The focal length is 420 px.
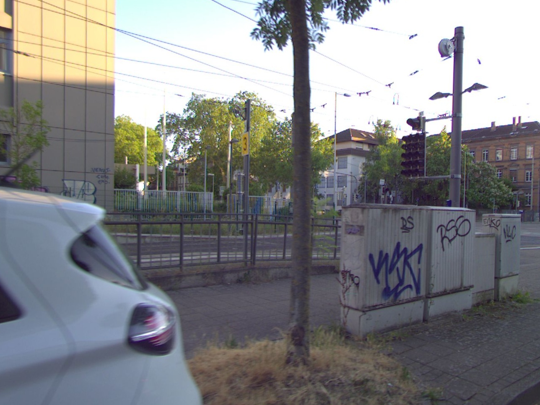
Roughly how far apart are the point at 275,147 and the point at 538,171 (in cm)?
4848

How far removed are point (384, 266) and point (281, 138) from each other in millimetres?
56226

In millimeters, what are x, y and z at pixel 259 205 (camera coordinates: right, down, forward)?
(-845, 236, 34823)

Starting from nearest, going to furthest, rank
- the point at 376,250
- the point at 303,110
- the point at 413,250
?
1. the point at 303,110
2. the point at 376,250
3. the point at 413,250

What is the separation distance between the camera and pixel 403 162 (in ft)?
43.9

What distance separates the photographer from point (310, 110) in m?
3.34

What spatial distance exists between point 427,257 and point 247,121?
4175 millimetres

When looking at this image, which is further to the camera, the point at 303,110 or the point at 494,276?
the point at 494,276

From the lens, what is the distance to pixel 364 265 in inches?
170

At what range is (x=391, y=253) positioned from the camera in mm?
4559

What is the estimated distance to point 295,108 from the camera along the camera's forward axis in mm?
3252

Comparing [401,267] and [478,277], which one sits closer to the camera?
[401,267]

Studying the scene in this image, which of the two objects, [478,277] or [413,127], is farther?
[413,127]

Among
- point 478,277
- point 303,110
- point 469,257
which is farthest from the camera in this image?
point 478,277

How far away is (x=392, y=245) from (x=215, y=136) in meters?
73.8

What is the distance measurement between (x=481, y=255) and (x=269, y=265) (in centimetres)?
365

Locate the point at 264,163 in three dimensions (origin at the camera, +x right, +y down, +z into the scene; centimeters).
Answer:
(-64, -560, 6225)

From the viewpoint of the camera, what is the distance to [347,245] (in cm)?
453

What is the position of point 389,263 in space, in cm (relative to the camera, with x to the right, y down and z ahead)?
(134, 65, 454)

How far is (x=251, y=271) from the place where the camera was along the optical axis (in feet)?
24.8

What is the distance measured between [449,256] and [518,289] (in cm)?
236

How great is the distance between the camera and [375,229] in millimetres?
4378

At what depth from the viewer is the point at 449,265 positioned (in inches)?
208
